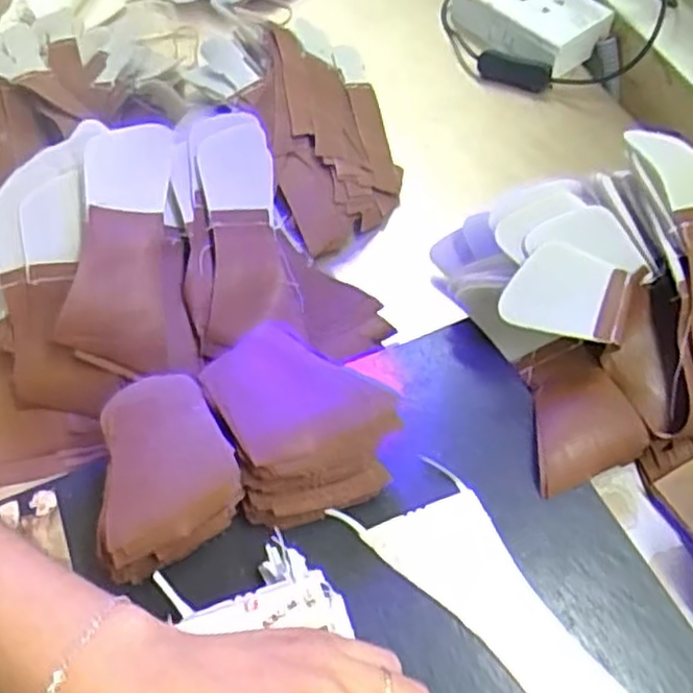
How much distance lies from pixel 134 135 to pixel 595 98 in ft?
1.215

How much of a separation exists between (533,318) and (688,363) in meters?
0.086

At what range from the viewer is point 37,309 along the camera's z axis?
1.368 ft

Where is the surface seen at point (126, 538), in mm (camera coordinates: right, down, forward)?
(-99, 86, 328)

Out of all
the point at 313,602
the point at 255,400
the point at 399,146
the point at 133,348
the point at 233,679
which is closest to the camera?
the point at 233,679

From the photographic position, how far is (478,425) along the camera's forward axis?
41.5 cm

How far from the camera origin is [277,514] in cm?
36.5

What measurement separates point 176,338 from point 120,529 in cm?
14.1

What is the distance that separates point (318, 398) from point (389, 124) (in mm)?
308

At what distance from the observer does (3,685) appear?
0.255m

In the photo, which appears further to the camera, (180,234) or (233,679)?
(180,234)

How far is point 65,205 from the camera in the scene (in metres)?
0.424

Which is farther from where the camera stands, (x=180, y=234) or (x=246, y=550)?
(x=180, y=234)

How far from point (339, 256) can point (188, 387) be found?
0.604ft

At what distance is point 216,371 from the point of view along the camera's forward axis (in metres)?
0.380

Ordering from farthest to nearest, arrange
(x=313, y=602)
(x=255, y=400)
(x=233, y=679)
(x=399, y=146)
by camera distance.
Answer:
1. (x=399, y=146)
2. (x=255, y=400)
3. (x=313, y=602)
4. (x=233, y=679)

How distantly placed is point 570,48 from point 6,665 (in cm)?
57.7

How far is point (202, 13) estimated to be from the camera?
0.665 m

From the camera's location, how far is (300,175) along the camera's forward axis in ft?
1.659

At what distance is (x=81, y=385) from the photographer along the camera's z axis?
428mm

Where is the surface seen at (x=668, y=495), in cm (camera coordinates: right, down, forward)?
(17.5, 8.1, 39.7)

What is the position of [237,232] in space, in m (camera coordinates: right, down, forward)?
(-0.067, -0.071, 0.451)

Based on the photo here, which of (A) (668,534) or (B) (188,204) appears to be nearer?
(A) (668,534)
